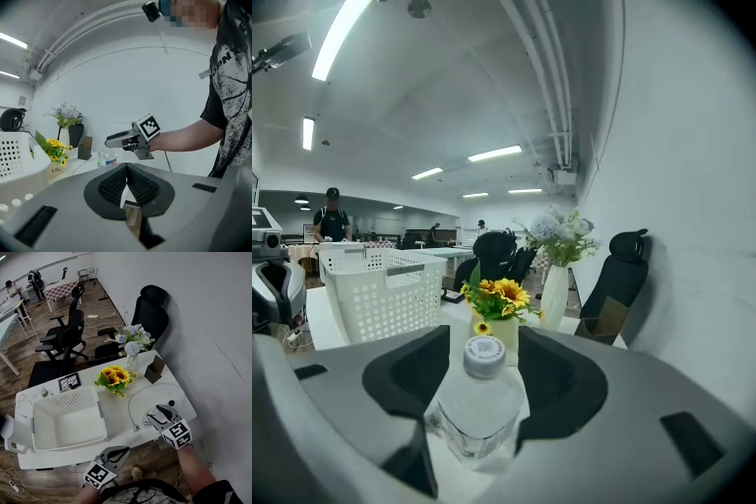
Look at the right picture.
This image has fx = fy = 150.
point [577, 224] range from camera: 0.34 m
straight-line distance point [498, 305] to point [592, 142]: 2.79 m
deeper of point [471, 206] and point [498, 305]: point [471, 206]
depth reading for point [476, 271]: 0.37 m
